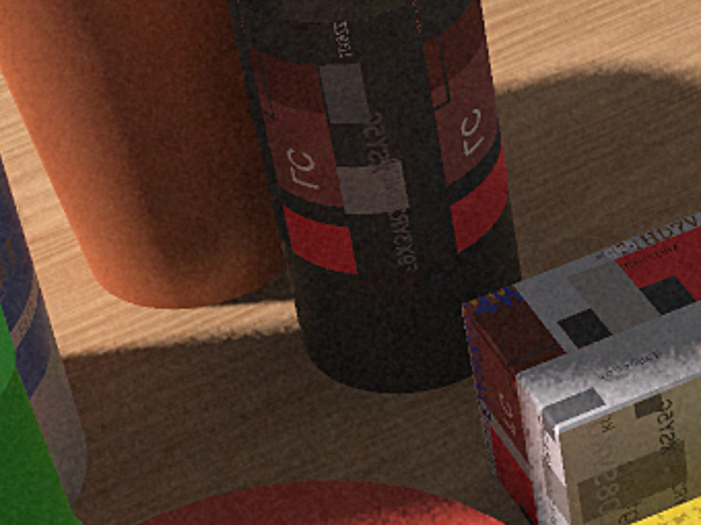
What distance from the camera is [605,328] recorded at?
24.50 inches

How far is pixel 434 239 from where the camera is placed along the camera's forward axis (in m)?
0.67

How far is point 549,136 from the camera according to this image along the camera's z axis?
774 mm

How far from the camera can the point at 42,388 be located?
662 millimetres

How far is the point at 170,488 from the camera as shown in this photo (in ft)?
2.24

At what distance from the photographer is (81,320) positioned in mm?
742

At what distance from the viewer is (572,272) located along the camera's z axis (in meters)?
0.64

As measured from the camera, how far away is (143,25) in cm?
66.8
